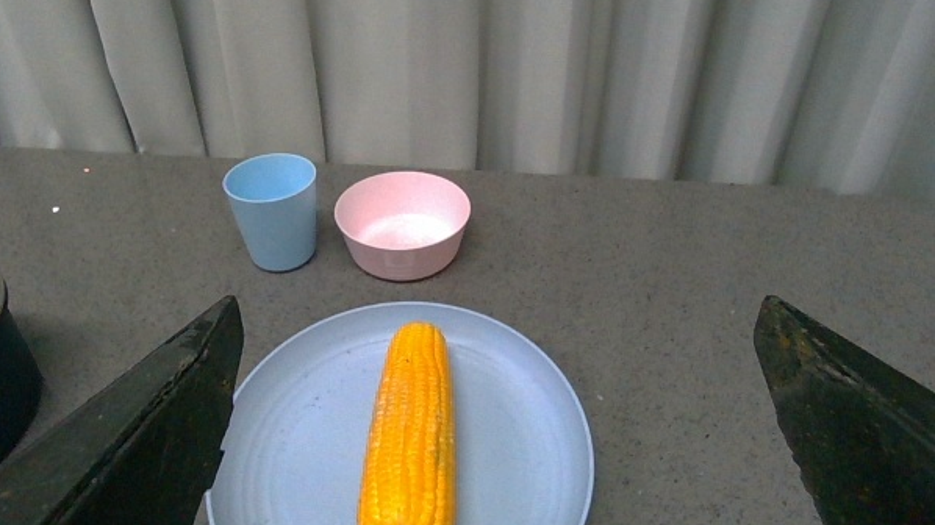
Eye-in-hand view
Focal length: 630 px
What move in the plane at right angles to the fingers makes the tool tip face the corn head-on, in cm?
Answer: left: 2.2, down: 23.0
Along the gripper's axis, how far is the corn ahead of the jaws, in cm?
Answer: 12.5
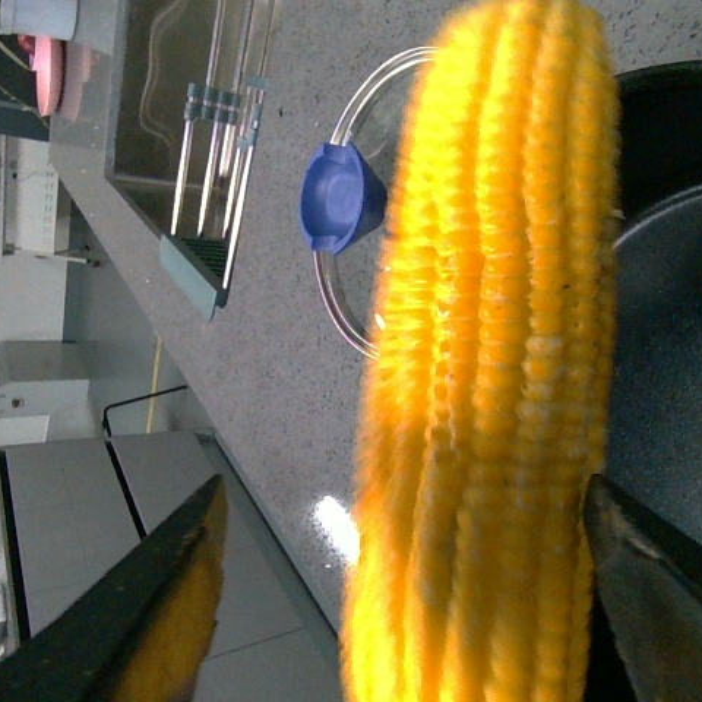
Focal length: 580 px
What move in the plane at right angles to the fingers makes the tool tip face the corn at [486, 402] head-on, in cm?
Answer: right: 1.7, up: 1.1
Along the gripper's axis, how far is the corn at [486, 402] ahead of the jaws, in cm?
Answer: 1.0
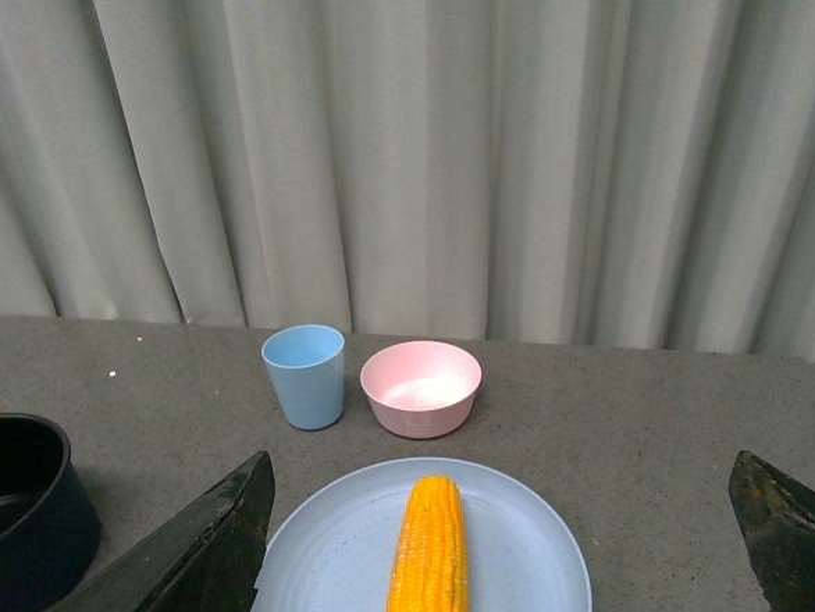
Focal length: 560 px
What move in the plane at right angles to the fingers makes the tool tip face the corn head-on, in cm?
Answer: left: 1.9, down: 23.1
Along the gripper's axis, how far is the corn ahead of the jaws, in cm?
Answer: 12.9
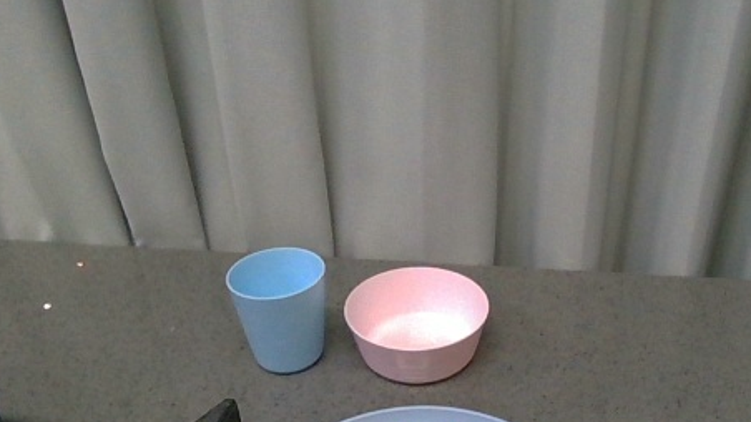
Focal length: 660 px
Along the gripper's axis, how far is the cup at [278, 334] ahead of the jaws, in cm?
Answer: 35.1
